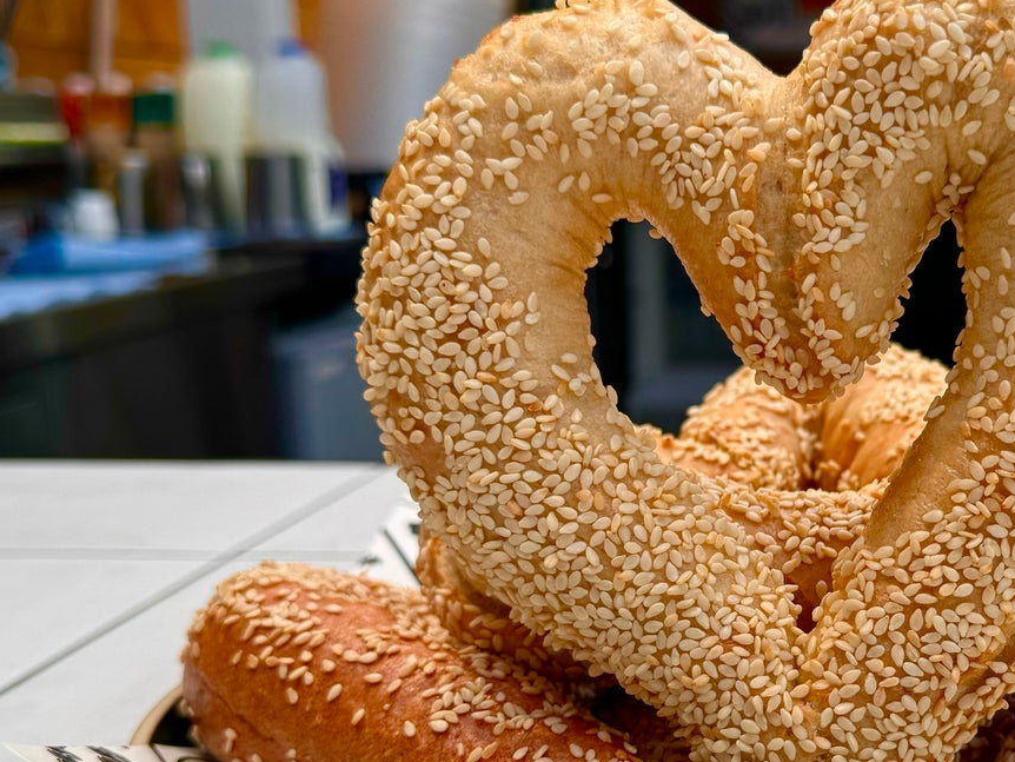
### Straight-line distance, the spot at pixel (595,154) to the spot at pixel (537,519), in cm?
7.1 centimetres

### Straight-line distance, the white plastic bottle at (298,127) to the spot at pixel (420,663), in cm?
174.1 centimetres

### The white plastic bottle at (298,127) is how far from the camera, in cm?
211.8 centimetres

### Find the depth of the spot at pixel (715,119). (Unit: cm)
43.7 centimetres

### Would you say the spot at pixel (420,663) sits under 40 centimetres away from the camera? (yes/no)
No

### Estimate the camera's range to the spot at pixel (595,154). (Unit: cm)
43.9 centimetres

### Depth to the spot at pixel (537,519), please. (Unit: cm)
44.8 centimetres

